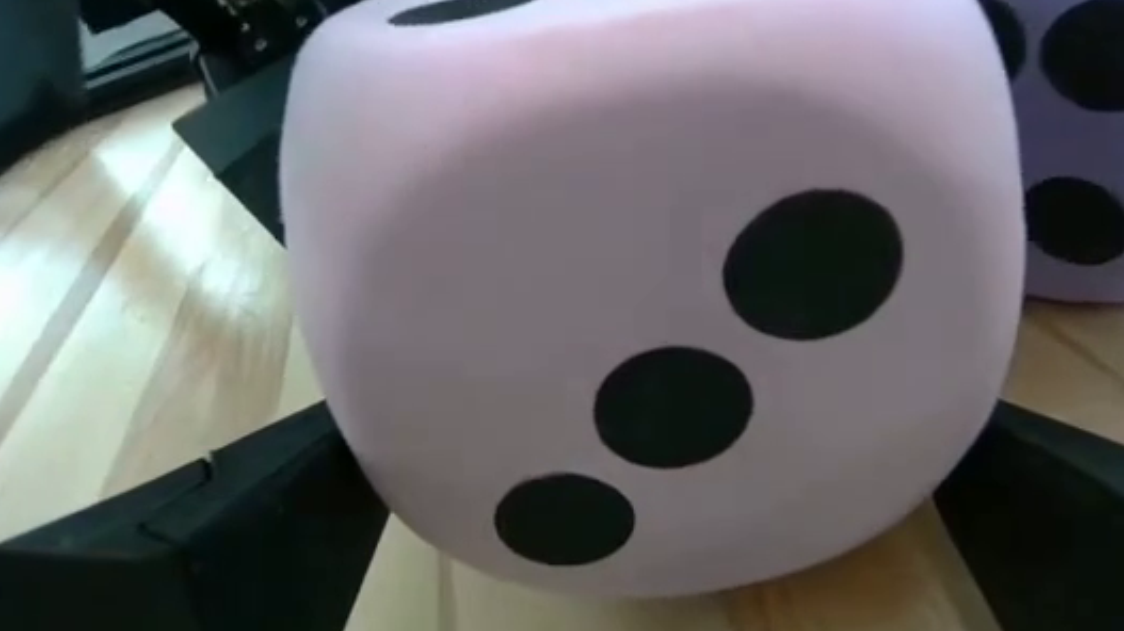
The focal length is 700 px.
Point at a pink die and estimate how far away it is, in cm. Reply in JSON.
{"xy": [653, 184], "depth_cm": 5.9}
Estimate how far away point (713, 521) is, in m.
0.08
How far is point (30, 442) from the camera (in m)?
0.19
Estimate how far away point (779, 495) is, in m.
0.08
